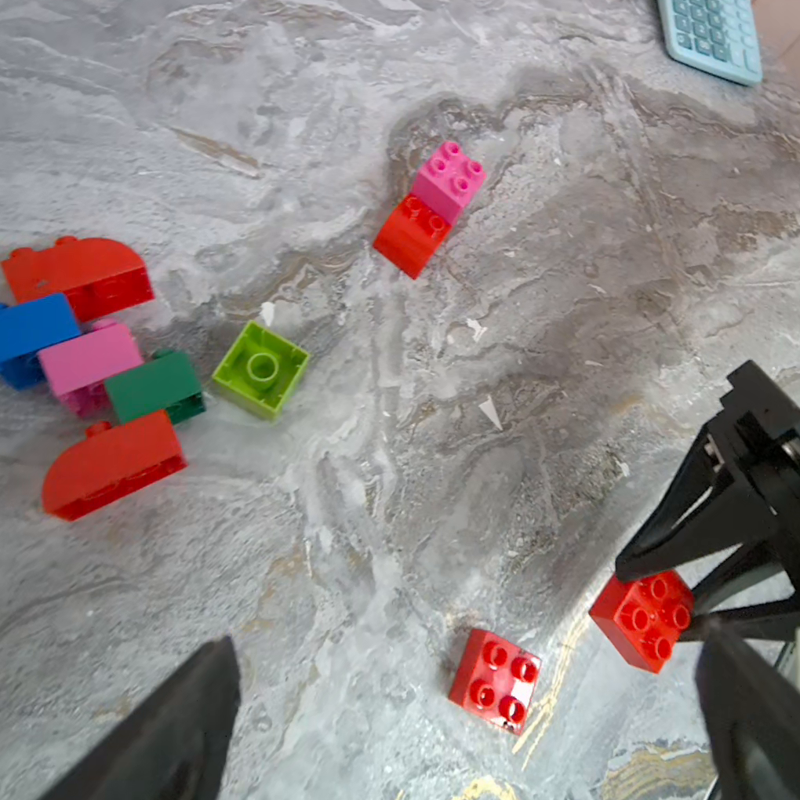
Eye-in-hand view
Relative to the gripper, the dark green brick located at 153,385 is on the left.
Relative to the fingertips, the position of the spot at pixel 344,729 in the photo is lower.
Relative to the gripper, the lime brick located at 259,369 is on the left.
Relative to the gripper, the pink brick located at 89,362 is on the left.
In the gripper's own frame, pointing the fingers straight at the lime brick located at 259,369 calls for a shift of 0.100 meters to the left and 0.029 meters down.
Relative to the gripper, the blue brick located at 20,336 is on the left.
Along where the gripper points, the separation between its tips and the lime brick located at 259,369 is 0.159 meters.
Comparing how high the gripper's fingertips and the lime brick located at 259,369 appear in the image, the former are lower.
